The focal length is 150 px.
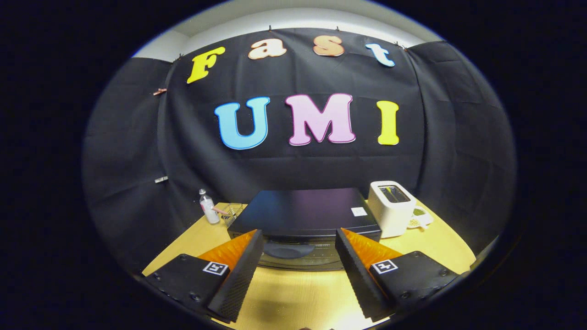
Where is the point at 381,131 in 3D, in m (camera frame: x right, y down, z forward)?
(0.509, -0.276, 0.790)

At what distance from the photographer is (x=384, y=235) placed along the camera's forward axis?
0.384 metres

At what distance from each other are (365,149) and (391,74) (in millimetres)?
676

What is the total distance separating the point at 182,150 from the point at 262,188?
24.48 inches

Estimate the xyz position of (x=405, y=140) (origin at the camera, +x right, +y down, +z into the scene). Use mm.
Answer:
(710, -237, 797)

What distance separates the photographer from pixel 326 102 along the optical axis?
75.3 cm

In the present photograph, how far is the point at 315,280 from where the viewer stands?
0.911 ft

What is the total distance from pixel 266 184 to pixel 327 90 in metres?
0.729

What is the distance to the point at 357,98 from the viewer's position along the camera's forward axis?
73.7 centimetres

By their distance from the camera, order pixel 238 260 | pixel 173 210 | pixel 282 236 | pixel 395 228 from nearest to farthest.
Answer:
1. pixel 238 260
2. pixel 282 236
3. pixel 395 228
4. pixel 173 210

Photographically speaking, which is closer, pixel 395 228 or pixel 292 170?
pixel 395 228

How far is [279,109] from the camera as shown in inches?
30.27

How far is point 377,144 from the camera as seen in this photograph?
2.665ft

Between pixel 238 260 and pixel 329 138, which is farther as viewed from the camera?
pixel 329 138

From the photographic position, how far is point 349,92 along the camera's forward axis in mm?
731

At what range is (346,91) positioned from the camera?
2.392ft

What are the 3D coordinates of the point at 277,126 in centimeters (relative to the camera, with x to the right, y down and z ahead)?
(-11.6, -28.7, 79.8)

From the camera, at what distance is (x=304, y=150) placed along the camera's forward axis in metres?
0.835

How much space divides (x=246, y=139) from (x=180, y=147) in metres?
0.484

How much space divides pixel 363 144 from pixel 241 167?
74.1 centimetres

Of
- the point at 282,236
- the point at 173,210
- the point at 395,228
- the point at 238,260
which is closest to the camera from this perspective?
the point at 238,260

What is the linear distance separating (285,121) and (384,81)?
29.13 inches

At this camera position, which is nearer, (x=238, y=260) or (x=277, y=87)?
(x=238, y=260)
